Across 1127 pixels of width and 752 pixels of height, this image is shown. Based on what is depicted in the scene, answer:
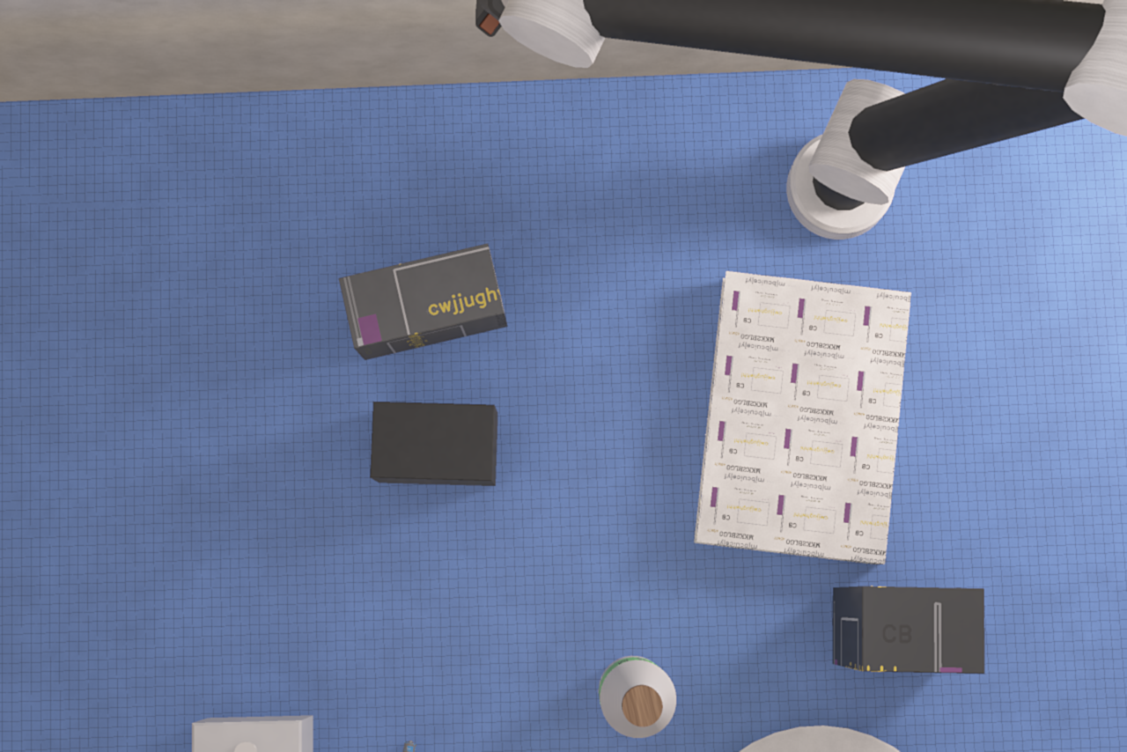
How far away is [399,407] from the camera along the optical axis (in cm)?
152.4

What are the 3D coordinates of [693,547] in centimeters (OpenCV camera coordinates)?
(11.3, 15.0, 157.8)

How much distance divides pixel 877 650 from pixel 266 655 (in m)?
0.530

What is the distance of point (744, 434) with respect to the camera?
5.104 feet

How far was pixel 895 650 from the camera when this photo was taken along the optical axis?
55.23 inches

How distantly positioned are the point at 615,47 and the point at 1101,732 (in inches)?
31.09

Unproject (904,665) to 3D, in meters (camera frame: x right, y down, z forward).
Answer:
(0.265, 0.224, 1.401)

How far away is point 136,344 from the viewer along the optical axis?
160.4cm

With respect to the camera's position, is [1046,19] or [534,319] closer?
[1046,19]

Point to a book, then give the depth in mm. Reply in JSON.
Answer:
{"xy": [803, 418], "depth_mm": 1557}

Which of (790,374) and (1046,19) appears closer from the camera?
(1046,19)

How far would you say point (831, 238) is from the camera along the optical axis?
1604 millimetres

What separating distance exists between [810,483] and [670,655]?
192 millimetres

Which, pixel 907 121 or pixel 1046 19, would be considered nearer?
pixel 1046 19

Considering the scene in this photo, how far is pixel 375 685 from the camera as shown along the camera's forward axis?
1.566 meters

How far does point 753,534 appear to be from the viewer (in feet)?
5.069

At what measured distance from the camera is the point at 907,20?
1098mm

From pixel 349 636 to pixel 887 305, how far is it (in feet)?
1.799
